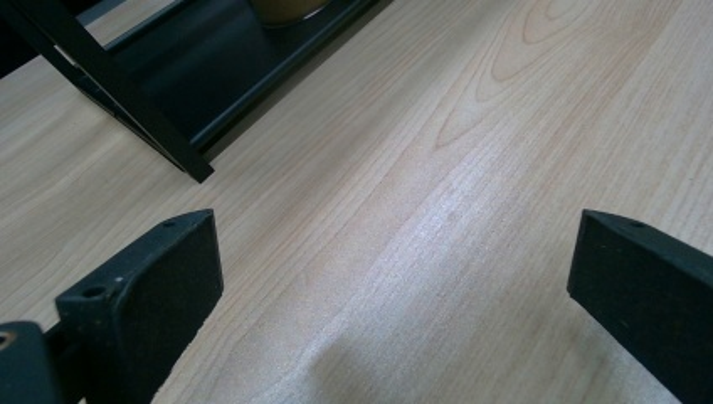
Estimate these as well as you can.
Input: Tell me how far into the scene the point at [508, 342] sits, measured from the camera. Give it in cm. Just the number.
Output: 7.6
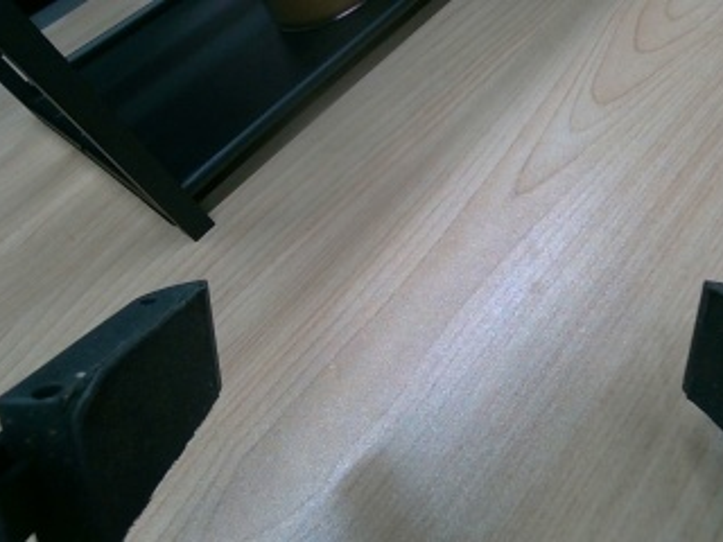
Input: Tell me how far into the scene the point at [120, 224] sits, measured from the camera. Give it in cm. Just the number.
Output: 16.4
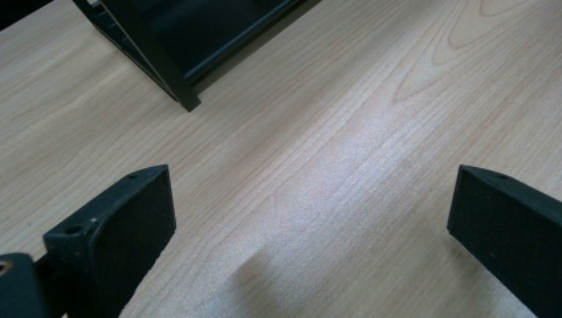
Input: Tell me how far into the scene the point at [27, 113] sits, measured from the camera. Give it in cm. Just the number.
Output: 17.5
